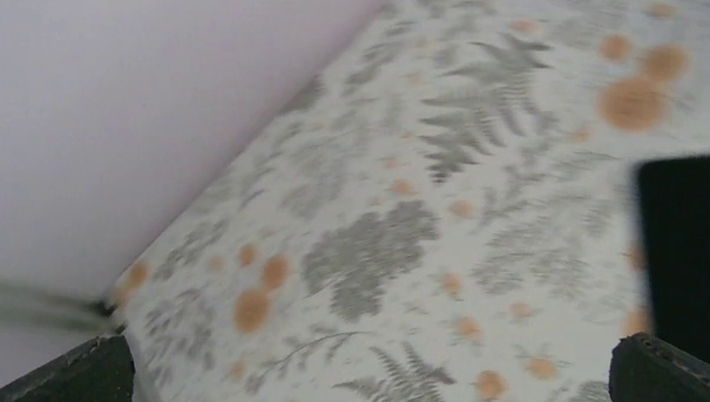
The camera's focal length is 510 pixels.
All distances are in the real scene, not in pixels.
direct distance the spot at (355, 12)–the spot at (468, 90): 161 mm
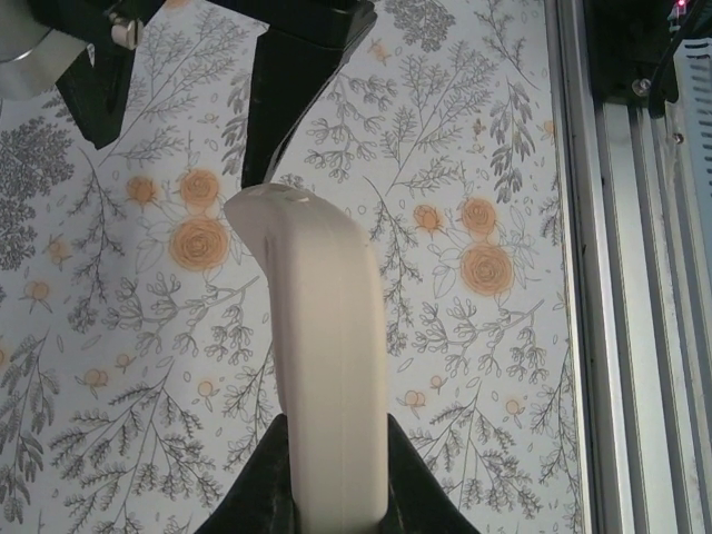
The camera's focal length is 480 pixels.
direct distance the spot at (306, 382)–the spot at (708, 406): 391 mm
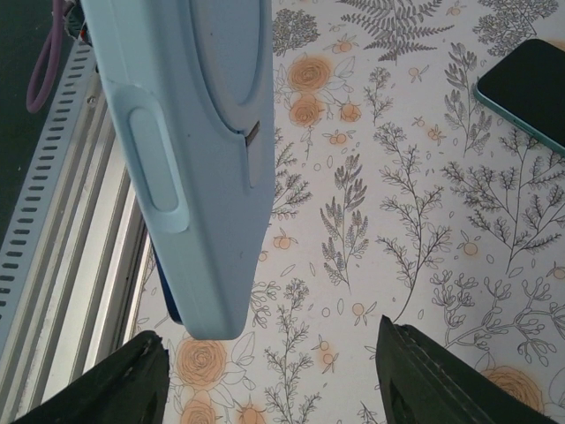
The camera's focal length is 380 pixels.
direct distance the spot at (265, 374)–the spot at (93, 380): 218 mm
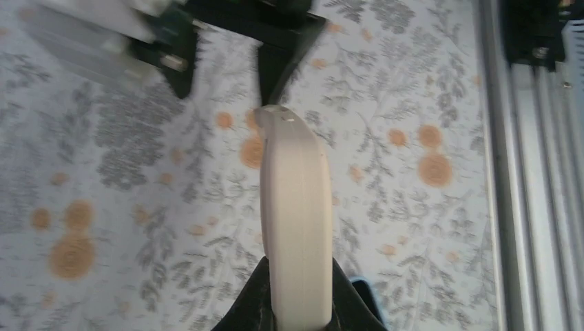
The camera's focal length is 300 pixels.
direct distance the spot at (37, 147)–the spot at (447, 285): 474 mm
